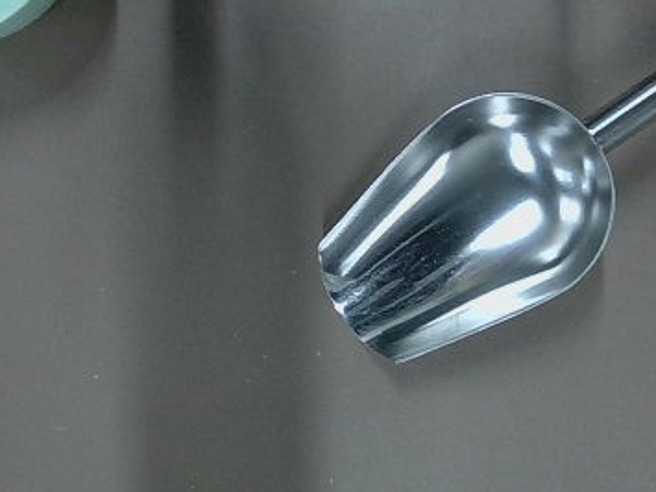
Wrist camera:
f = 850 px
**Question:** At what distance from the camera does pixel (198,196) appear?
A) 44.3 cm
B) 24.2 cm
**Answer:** A

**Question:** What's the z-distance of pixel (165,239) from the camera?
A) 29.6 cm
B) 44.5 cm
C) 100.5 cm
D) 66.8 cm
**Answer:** B

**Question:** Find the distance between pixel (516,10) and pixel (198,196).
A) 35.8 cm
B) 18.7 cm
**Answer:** B

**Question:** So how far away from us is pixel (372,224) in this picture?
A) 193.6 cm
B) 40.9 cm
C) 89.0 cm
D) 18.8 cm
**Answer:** B

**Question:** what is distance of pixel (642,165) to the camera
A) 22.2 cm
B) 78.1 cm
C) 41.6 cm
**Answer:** C

